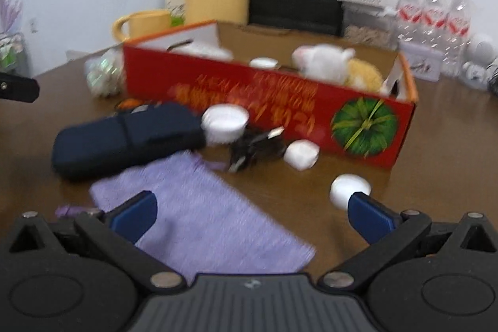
the smaller white cap at pixel (302, 153) to the plush toy at pixel (322, 62) dist ... 10 cm
the smaller white cap at pixel (302, 153) width, estimated ... 3 cm
more distant: the smaller white cap at pixel (302, 153) or the plush toy at pixel (322, 62) ... the plush toy
range to the red box at pixel (366, 126) ... 25 cm
